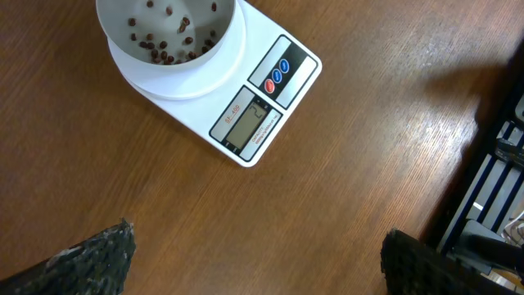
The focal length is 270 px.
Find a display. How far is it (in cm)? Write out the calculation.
Pixel: (255, 113)
Edges: (232, 144), (260, 106)
Size in the image = √((260 − 232)² + (144 − 106)²) = 47 px
Physical size ≈ 5.2 cm
Depth = focal length × physical size / size in the image = 270 × 5.2 / 47 = 29.9 cm
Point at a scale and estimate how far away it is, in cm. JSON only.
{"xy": [233, 98], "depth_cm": 29.3}
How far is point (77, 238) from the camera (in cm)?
29.6
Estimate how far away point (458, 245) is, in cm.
29.8
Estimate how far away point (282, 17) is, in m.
0.325
